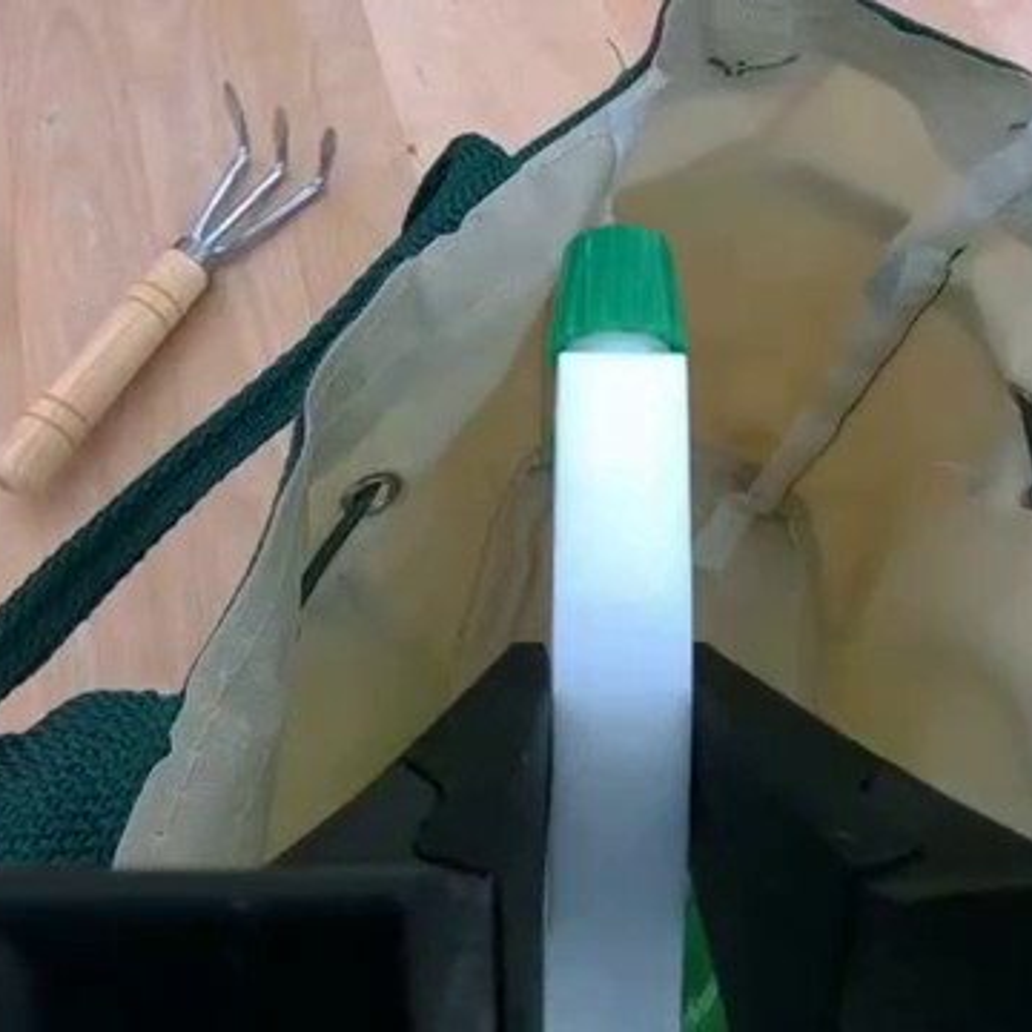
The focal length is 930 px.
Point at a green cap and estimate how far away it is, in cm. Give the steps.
Pixel: (617, 285)
Edge pixels: (556, 290), (673, 287)
Apparent span = √((673 − 556)² + (290 − 287)²) = 117 px
Real span ≈ 1.4 cm
Depth = focal length × real span ÷ apparent span = 930 × 1.4 ÷ 117 = 11.1 cm
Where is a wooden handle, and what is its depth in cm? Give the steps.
Pixel: (78, 399)
Edge pixels: (3, 487), (190, 262)
Apparent span = √((190 − 3)² + (487 − 262)²) = 293 px
Real span ≈ 9.1 cm
Depth = focal length × real span ÷ apparent span = 930 × 9.1 ÷ 293 = 28.9 cm
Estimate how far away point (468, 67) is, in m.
0.354
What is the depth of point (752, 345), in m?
0.209
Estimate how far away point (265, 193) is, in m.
0.327
